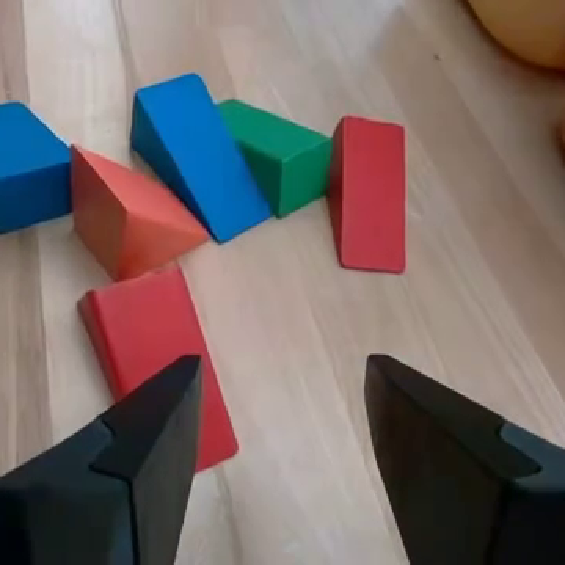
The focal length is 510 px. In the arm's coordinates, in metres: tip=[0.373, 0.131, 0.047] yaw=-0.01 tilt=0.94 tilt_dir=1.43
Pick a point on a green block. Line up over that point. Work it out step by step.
Green block: at (286, 151)
Spot straight below the gripper: (241, 441)
Gap right in the picture ≈ 0.015 m
Gap up in the picture ≈ 0.105 m
Picture right, in the arm's axes = (cos(yaw), sin(yaw)) = (cos(-0.01), sin(-0.01)) = (1.000, -0.010)
Picture up, in the arm's axes = (-sin(yaw), cos(yaw)) = (0.010, 1.000)
Move = gap right × picture right + gap up × picture up = 0.015 × (1.000, -0.010) + 0.105 × (0.010, 1.000) = (0.016, 0.105) m
Goal = tip + move = (0.373, 0.131) + (0.016, 0.105) = (0.389, 0.236) m
Length of the move = √(0.016² + 0.105²) = 0.106 m
Lined up already (within 0.02 m)? 0.106 ≥ 0.02, so no
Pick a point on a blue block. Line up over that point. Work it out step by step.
Blue block: at (14, 154)
Spot straight below the gripper: (241, 441)
Gap right in the picture ≈ -0.079 m
Gap up in the picture ≈ 0.082 m
Picture right, in the arm's axes = (cos(yaw), sin(yaw)) = (cos(-0.01), sin(-0.01)) = (1.000, -0.010)
Picture up, in the arm's axes = (-sin(yaw), cos(yaw)) = (0.010, 1.000)
Move = gap right × picture right + gap up × picture up = -0.079 × (1.000, -0.010) + 0.082 × (0.010, 1.000) = (-0.078, 0.083) m
Goal = tip + move = (0.373, 0.131) + (-0.078, 0.083) = (0.295, 0.214) m
Length of the move = √((-0.078)² + 0.083²) = 0.114 m
Lined up already (within 0.02 m)? 0.114 ≥ 0.02, so no
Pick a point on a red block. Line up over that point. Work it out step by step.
Red block: at (366, 187)
Spot straight below the gripper: (241, 441)
Gap right in the picture ≈ 0.051 m
Gap up in the picture ≈ 0.102 m
Picture right, in the arm's axes = (cos(yaw), sin(yaw)) = (cos(-0.01), sin(-0.01)) = (1.000, -0.010)
Picture up, in the arm's axes = (-sin(yaw), cos(yaw)) = (0.010, 1.000)
Move = gap right × picture right + gap up × picture up = 0.051 × (1.000, -0.010) + 0.102 × (0.010, 1.000) = (0.052, 0.101) m
Goal = tip + move = (0.373, 0.131) + (0.052, 0.101) = (0.425, 0.232) m
Length of the move = √(0.052² + 0.101²) = 0.114 m
Lined up already (within 0.02 m)? 0.114 ≥ 0.02, so no
